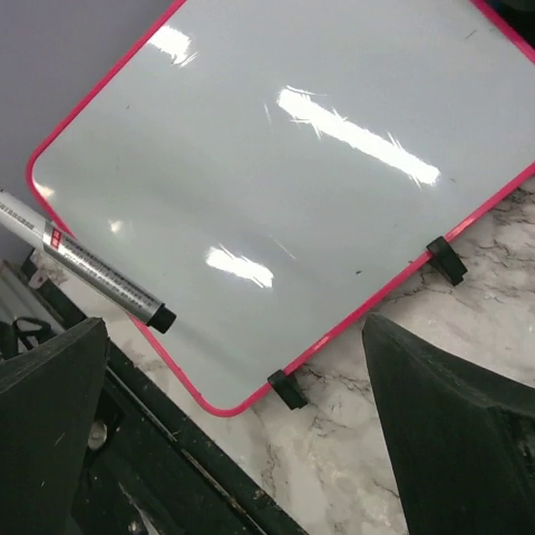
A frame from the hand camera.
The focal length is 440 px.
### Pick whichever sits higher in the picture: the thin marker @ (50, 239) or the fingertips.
the thin marker @ (50, 239)

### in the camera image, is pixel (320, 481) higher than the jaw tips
no

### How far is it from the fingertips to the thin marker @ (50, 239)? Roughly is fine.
approximately 7 centimetres

